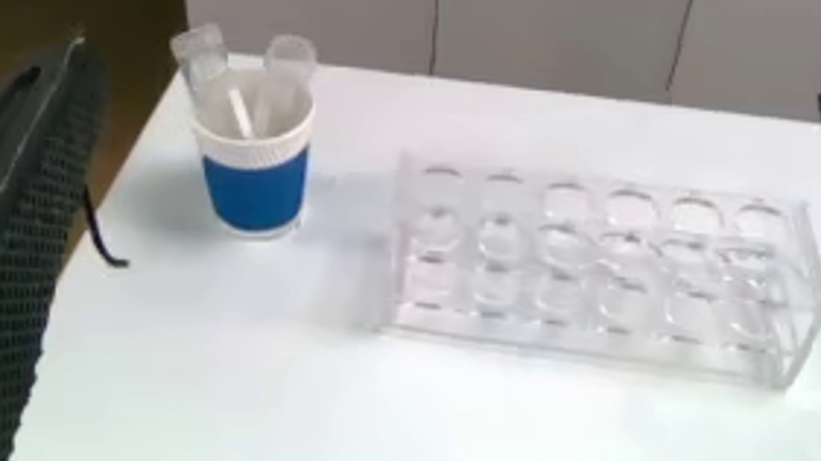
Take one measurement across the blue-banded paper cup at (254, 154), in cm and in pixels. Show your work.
True span ≈ 6.3 cm
Edge pixels: (203, 154), (308, 154)
Span in the image = 308 − 203 = 105 px
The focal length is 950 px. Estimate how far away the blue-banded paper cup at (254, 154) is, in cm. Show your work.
Depth = focal length × true span / span in the image = 950 × 6.3 / 105 = 57.0 cm
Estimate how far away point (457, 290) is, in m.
0.54
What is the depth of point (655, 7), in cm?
149.6
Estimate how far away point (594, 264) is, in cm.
51.7
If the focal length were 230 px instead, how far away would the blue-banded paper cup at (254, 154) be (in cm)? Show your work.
Depth = focal length × true span / span in the image = 230 × 6.3 / 105 = 13.8 cm
